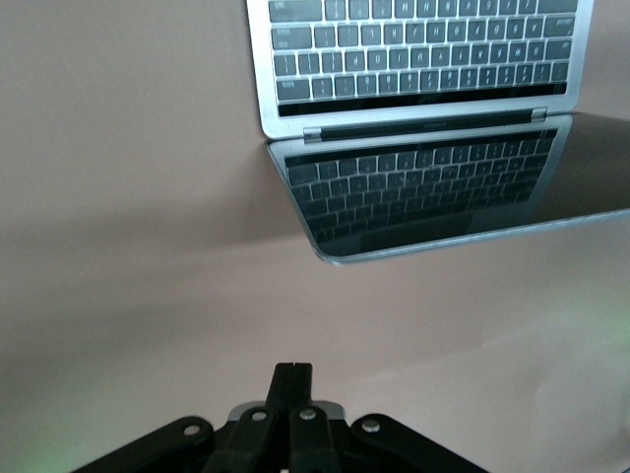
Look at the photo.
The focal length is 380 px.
laptop pixel:
column 412, row 69
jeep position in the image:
not in frame
